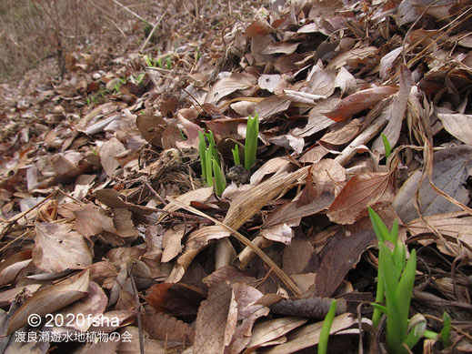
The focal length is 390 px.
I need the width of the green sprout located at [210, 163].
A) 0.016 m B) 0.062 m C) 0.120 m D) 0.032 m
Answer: A)
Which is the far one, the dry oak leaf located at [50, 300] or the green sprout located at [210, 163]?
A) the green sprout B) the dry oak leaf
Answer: A)
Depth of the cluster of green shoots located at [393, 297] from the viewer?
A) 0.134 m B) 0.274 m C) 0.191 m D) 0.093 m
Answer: C)
